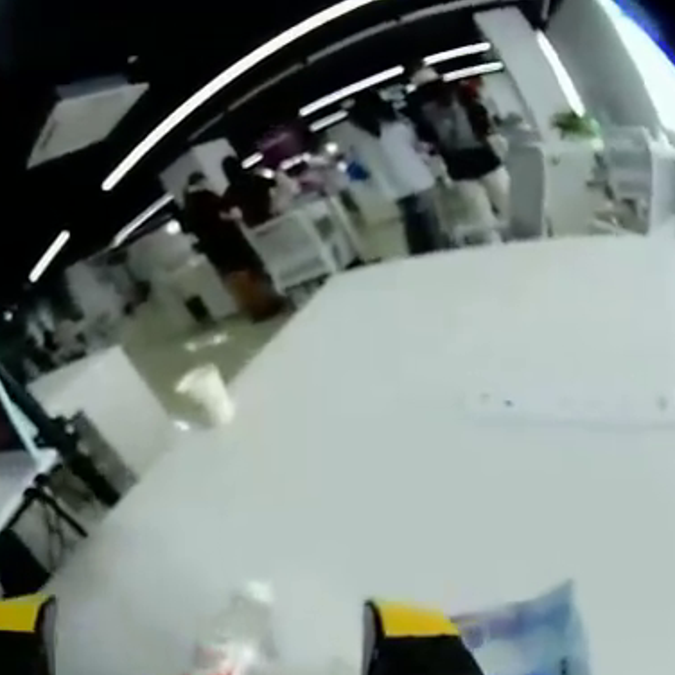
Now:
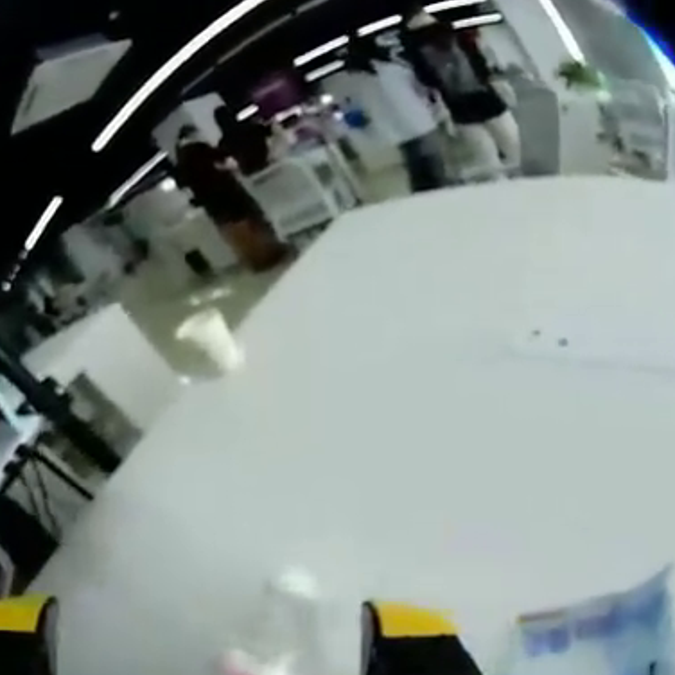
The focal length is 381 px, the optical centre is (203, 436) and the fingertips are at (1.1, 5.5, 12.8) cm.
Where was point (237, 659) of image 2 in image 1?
[213, 643]
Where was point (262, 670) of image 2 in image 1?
[232, 649]
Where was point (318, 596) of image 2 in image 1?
[273, 601]
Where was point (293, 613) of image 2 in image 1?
[256, 611]
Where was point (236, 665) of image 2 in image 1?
[211, 647]
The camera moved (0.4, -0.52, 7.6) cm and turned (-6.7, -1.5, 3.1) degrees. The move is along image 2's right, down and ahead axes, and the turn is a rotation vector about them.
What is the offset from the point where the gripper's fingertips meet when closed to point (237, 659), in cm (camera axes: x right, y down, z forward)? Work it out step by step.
In image 1: (213, 643)
Lens distortion: noticeable, but triangulation still works here
Corrected for the turn = (213, 643) rotated by (6.7, 1.5, -3.1) degrees = (232, 588)
Shift in y = 588 - 659 = -71 px
Pixels from centre = 588 - 436 = 152 px
Depth = (focal length * move down - pixels from centre * move ahead) / shift = (381 * (-0.52) - 152 * 7.6) / (-71) = (-198.12 - 1155.2) / (-71) = -1353.32 / (-71) = 19.1 cm
Right of the camera ≈ 2.0 cm
Down from the camera ≈ 12.8 cm
Offset = (right, down, depth) - fingertips = (2.0, 12.8, 19.1) - (1.1, 5.5, 12.8) = (0.9, 7.3, 6.3) cm
If I closed now, would that point be between the fingertips? no
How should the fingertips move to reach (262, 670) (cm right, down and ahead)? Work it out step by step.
In image 1: (232, 649)
Lens distortion: noticeable, but triangulation still works here
Corrected for the turn = (232, 649) rotated by (6.7, 1.5, -3.1) degrees = (250, 592)
Shift in y = 592 - 670 = -78 px
Pixels from centre = 592 - 436 = 156 px
Depth = (focal length * move down - pixels from centre * move ahead) / shift = (381 * (-0.52) - 156 * 7.6) / (-78) = (-198.12 - 1185.6) / (-78) = -1383.72 / (-78) = 17.7 cm
Right of the camera ≈ 3.2 cm
Down from the camera ≈ 12.7 cm
Offset = (right, down, depth) - fingertips = (3.2, 12.7, 17.7) - (1.1, 5.5, 12.8) = (2.1, 7.2, 4.9) cm
If I closed now, would that point be between the fingertips? no
